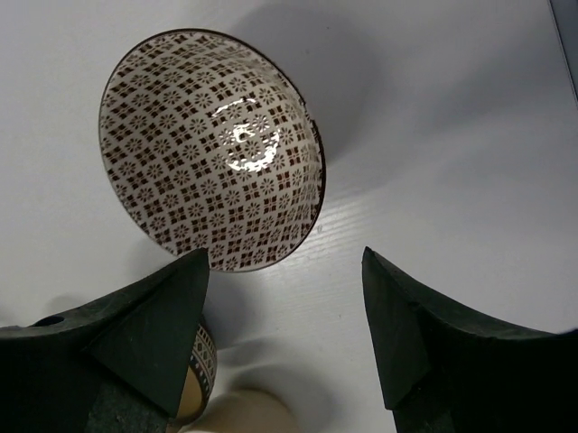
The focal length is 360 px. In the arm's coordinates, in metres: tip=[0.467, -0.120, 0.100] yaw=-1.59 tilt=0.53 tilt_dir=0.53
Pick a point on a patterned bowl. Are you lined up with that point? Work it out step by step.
Patterned bowl: at (211, 148)
Where the gripper would land: (300, 232)
Offset right in the image: about -0.071 m
Offset up in the image: about 0.026 m
Image right, in the arm's axes = (cos(yaw), sin(yaw)) = (cos(-1.59), sin(-1.59)) = (-0.019, -1.000)
Image up, in the arm's axes = (-sin(yaw), cos(yaw)) = (1.000, -0.019)
Move = offset right * image right + offset up * image up = -0.071 * (-0.019, -1.000) + 0.026 * (1.000, -0.019) = (0.027, 0.071) m
Goal = tip + move = (0.467, -0.120) + (0.027, 0.071) = (0.494, -0.049) m
Length of the move = sqrt(0.027^2 + 0.071^2) = 0.076 m
Lined up (within 0.02 m)? 0.076 >= 0.02, so no
